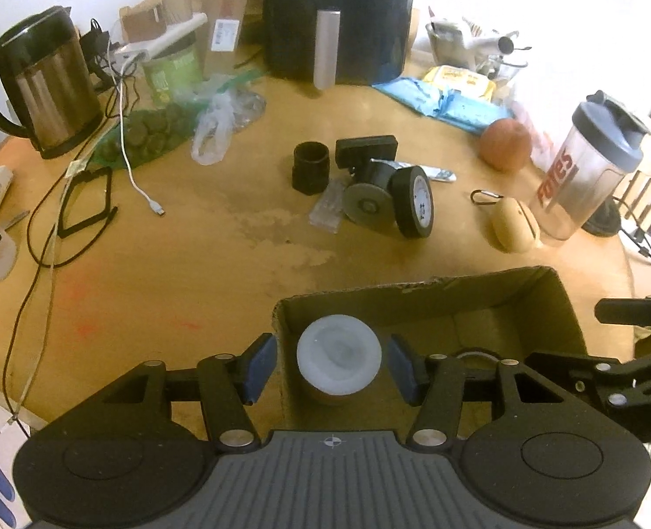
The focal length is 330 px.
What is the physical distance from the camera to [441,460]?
0.052 meters

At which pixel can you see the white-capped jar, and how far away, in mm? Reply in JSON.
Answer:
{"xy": [340, 355], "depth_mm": 203}

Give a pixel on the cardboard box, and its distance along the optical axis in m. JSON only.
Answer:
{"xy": [423, 297], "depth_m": 0.236}

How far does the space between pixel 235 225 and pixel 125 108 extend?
1.322 feet

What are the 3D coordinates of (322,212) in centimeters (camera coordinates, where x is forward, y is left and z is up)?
(33.9, 0.4, 5.4)

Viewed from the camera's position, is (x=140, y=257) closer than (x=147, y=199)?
Yes

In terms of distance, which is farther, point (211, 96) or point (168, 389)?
point (211, 96)

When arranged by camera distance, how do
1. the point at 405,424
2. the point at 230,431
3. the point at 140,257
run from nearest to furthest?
1. the point at 230,431
2. the point at 405,424
3. the point at 140,257

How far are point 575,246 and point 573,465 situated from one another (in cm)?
42.6

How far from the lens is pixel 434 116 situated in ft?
1.511

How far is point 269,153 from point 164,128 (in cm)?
15.7

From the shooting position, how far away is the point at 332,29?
0.369m

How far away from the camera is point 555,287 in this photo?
0.229 m

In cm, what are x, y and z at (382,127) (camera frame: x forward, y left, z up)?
(44.3, -8.2, 20.1)

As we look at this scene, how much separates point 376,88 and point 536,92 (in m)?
0.276

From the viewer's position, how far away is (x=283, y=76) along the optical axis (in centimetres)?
52.0

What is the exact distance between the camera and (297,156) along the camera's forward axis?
0.328m

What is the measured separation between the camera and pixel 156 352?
260mm

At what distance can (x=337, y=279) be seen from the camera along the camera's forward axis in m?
0.307
